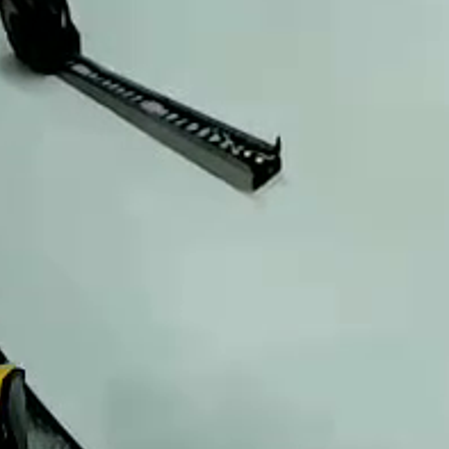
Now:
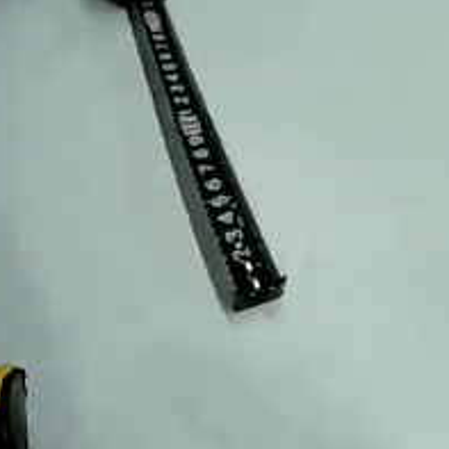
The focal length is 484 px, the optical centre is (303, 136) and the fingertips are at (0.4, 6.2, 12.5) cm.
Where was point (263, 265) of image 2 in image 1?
[258, 150]
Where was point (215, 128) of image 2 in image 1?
[172, 102]
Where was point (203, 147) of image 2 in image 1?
[171, 112]
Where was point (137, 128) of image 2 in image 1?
[110, 131]
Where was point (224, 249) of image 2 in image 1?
[224, 155]
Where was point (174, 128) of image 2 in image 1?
[141, 115]
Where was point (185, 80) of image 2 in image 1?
[132, 87]
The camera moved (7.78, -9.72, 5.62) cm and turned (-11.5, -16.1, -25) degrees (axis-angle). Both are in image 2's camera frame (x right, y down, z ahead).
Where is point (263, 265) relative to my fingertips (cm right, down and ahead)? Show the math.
In image 1: (258, 150)
Lens distortion: small
Corrected for the turn = (258, 150) rotated by (11.5, 16.1, 25) degrees = (411, 63)
Shift in y = 63 − 265 = -202 px
Pixels from centre = 63 − 136 = -73 px
Depth = (focal length × move down − pixels from centre × move ahead) / shift = (484 × (-9.72) − (-73) × 5.62) / (-202) = (-4704.48 − (-410.26)) / (-202) = -4294.22 / (-202) = 21.3 cm
Right of the camera ≈ -1.8 cm
Down from the camera ≈ 5.8 cm
Offset = (right, down, depth) − fingertips = (-1.8, 5.8, 21.3) − (0.4, 6.2, 12.5) = (-2.2, -0.4, 8.8) cm
Between the fingers? no
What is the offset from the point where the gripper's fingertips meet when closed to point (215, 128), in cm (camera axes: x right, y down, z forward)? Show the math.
In image 1: (172, 102)
Lens distortion: small
Corrected for the turn = (172, 102) rotated by (11.5, 16.1, 25) degrees = (353, -18)
Shift in y = -18 − 128 = -146 px
Pixels from centre = -18 − 136 = -154 px
Depth = (focal length × move down − pixels from centre × move ahead) / shift = (484 × (-9.72) − (-154) × 5.62) / (-146) = (-4704.48 − (-865.48)) / (-146) = -3839 / (-146) = 26.3 cm
Right of the camera = (x − centre x) × depth / focal length = (215 − 303) × 26.3 / 484 = -4.8 cm
Down from the camera = (y − centre y) × depth / focal length = (128 − 136) × 26.3 / 484 = -0.4 cm
Offset = (right, down, depth) − fingertips = (-4.8, -0.4, 26.3) − (0.4, 6.2, 12.5) = (-5.2, -6.6, 13.8) cm
Between the fingers? no
